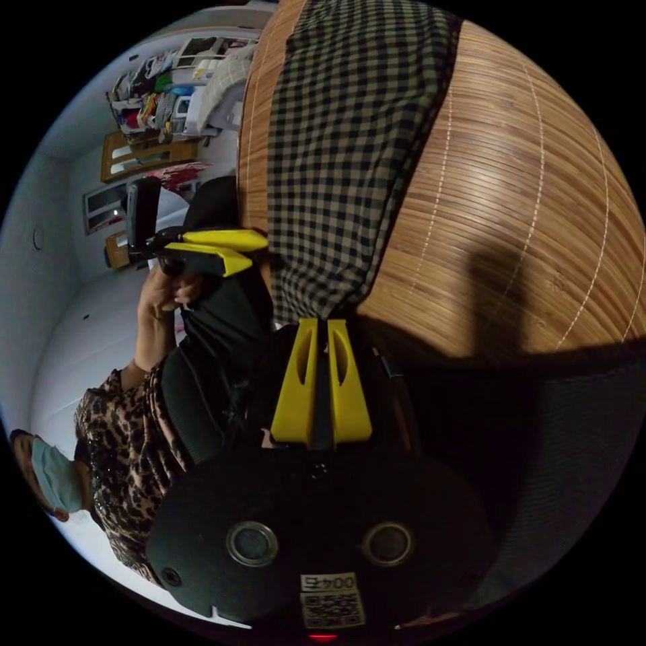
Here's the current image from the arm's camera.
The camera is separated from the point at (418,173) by 8.1 cm.
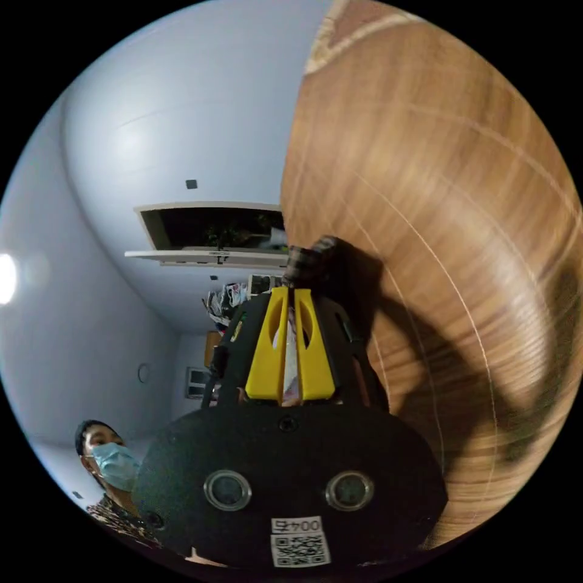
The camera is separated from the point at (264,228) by 331.9 cm.
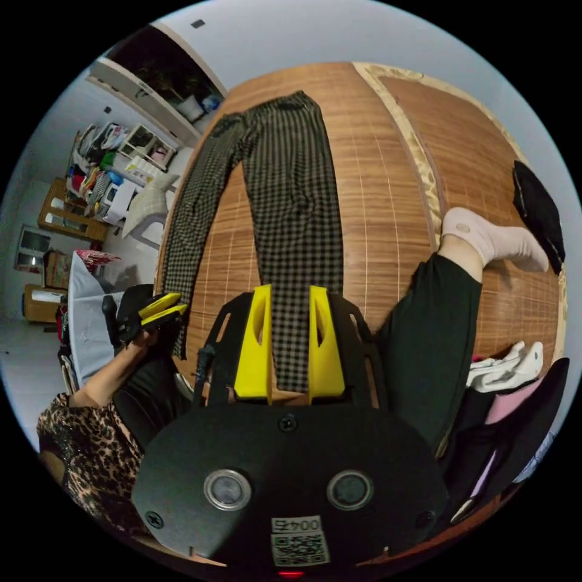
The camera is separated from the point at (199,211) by 45.6 cm.
